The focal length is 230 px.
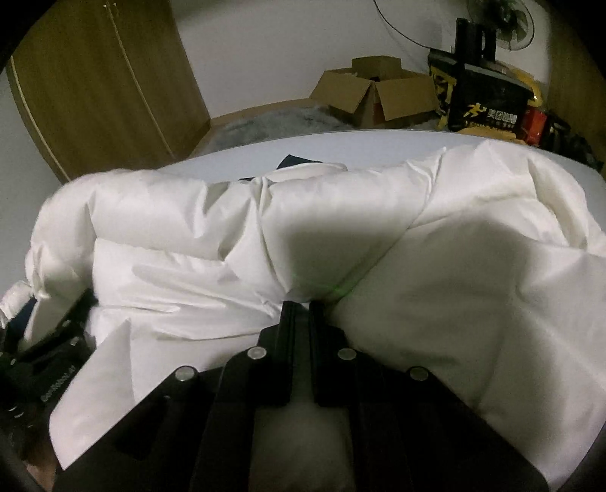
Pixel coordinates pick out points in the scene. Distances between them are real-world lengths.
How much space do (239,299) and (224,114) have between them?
6.614 feet

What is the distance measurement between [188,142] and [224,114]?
1.906 feet

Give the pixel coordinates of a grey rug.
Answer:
[272,121]

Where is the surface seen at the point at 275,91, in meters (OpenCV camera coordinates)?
(-0.193, -1.240, 1.465)

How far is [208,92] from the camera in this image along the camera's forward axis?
144.0cm

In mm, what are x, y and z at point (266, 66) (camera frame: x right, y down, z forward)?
(-255, -1356, 1279)

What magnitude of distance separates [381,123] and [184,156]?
1147 mm

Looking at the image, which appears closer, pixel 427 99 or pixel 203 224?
pixel 203 224

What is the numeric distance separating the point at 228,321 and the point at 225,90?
1.949m

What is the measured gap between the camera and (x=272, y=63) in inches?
49.52

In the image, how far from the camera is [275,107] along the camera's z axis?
158.3 cm

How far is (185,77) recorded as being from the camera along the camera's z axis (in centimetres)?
111.7

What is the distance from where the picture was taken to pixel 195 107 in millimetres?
1294

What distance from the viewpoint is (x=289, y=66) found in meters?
1.284

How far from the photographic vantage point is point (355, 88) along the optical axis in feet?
2.761

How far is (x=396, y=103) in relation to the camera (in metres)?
0.827

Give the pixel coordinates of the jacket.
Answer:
(473,265)

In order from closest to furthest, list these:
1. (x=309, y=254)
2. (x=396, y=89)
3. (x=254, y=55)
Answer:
(x=309, y=254), (x=396, y=89), (x=254, y=55)

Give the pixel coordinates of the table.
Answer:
(378, 148)

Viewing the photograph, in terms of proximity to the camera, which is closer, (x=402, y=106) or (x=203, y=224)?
(x=203, y=224)
